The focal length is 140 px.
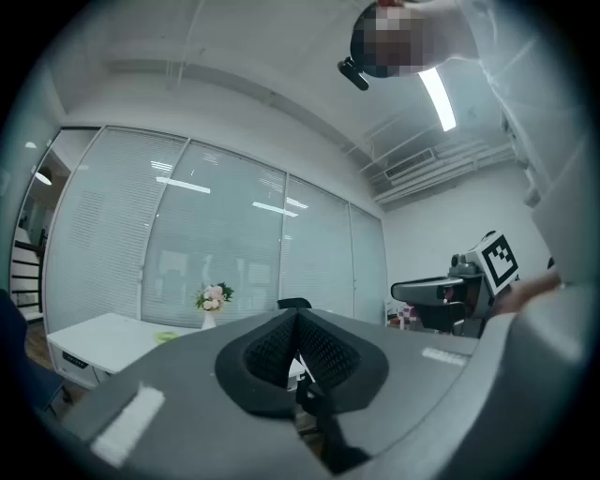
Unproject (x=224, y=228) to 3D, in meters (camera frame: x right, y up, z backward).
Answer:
(-0.600, 0.088, -1.038)

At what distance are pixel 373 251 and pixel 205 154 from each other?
257.5cm

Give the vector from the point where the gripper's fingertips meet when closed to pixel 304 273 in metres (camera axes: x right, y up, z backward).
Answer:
(0.028, -0.281, -1.255)

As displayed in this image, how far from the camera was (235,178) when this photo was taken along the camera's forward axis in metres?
1.165

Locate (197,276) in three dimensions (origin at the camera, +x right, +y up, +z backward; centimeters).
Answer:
(-73.0, -26.1, -85.7)

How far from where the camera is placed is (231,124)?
1.214 metres

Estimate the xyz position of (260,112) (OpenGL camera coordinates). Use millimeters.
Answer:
(-538, 1690, -1477)

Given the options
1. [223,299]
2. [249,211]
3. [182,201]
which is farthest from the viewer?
[249,211]

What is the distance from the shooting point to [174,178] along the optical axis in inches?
33.65

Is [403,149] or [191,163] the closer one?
[191,163]

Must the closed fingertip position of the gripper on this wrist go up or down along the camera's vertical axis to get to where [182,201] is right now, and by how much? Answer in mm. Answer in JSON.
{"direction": "up", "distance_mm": 346}

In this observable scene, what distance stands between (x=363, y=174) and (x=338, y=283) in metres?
2.297

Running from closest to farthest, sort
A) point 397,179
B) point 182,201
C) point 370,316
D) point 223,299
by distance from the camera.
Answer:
1. point 223,299
2. point 182,201
3. point 370,316
4. point 397,179

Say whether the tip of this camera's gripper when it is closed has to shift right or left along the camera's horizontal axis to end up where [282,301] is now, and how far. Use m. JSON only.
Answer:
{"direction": "left", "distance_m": 0.153}

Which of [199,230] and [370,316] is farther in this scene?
[370,316]

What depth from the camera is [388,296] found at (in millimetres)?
2191

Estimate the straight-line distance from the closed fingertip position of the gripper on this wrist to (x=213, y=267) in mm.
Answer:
1059

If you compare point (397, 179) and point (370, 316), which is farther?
point (397, 179)

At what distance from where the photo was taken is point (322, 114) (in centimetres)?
167.4

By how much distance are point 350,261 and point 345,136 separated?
1991 millimetres

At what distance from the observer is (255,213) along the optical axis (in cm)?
121.4

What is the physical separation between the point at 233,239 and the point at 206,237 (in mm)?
209

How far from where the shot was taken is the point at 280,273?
1226mm

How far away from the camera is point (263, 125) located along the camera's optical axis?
1472 millimetres

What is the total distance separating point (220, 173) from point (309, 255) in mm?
1152

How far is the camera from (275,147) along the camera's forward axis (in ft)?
4.905

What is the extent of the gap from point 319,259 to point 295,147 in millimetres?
1477
